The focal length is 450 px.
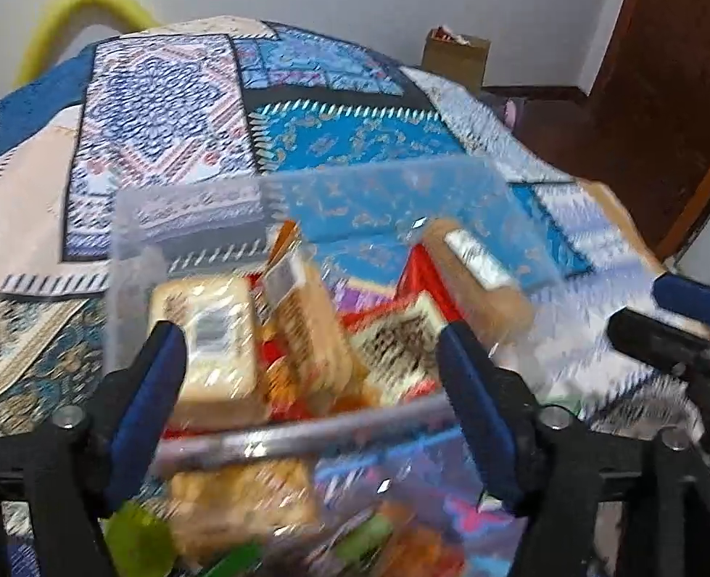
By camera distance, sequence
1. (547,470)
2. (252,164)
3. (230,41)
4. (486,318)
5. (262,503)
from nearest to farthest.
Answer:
(547,470)
(262,503)
(486,318)
(252,164)
(230,41)

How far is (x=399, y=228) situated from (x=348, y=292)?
90 mm

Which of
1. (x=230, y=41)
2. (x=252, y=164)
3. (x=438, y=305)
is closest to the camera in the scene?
(x=438, y=305)

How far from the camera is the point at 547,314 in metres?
0.26

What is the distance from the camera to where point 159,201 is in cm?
26.5

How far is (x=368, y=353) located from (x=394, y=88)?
0.36m

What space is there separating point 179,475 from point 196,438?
0.05m

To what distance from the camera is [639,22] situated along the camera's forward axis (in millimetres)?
1408

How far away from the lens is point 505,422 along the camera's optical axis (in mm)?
80

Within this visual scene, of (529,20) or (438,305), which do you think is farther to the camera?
(529,20)

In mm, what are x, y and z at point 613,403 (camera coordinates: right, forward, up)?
(183, 273, -89)

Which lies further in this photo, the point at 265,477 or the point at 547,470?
the point at 265,477

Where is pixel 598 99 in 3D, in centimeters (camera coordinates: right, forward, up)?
(121.9, 180.3, 85.9)

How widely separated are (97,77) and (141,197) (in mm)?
256

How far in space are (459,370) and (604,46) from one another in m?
2.23

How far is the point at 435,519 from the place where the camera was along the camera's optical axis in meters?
0.22

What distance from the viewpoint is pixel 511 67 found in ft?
5.35

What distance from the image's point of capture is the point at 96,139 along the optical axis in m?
0.33

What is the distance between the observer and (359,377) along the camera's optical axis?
0.22m

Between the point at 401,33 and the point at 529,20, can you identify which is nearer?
the point at 401,33

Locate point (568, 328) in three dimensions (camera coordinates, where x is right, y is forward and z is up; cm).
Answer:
(12.7, 24.4, -2.8)

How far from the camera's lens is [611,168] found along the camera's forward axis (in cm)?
165.5

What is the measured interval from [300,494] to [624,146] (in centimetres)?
215.2
